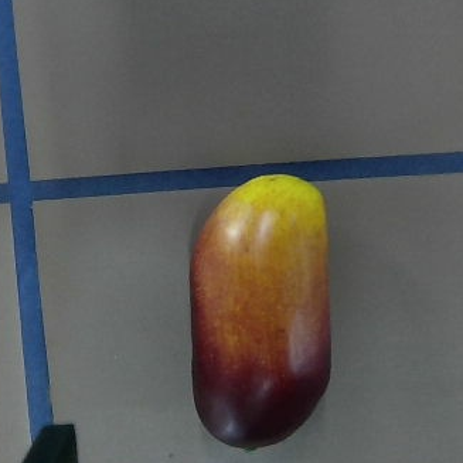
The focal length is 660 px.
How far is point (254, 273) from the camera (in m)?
0.261
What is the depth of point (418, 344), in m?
0.320
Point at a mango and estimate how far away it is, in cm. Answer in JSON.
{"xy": [259, 310], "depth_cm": 26.0}
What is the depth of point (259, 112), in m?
0.310
